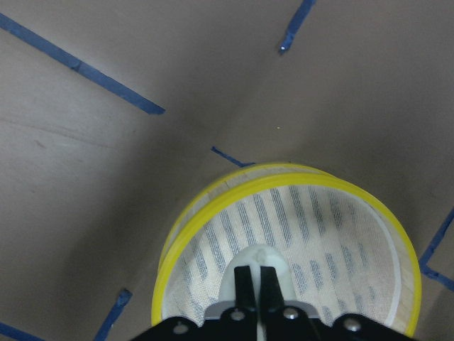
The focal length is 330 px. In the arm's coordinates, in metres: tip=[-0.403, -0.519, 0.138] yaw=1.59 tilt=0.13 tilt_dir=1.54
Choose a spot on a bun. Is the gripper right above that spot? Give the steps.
Bun: pixel (260, 256)
Where the gripper would land: (233, 239)
Error right in the image ≈ 0.004 m
Error up in the image ≈ 0.013 m, after correcting for the viewing angle (in raw pixels, the point is below the landing spot)
Image right, in the arm's axes = (cos(yaw), sin(yaw)) = (cos(1.59), sin(1.59)) = (-0.019, 1.000)
Image up, in the arm's axes = (-sin(yaw), cos(yaw)) = (-1.000, -0.019)
Move = error right × image right + error up × image up = 0.004 × (-0.019, 1.000) + 0.013 × (-1.000, -0.019) = (-0.013, 0.004) m
Target = tip + move = (-0.403, -0.519) + (-0.013, 0.004) = (-0.416, -0.515) m
Distance to move = √((-0.013)² + 0.004²) = 0.014 m
Lined up (within 0.02 m)? 0.014 < 0.02, so yes
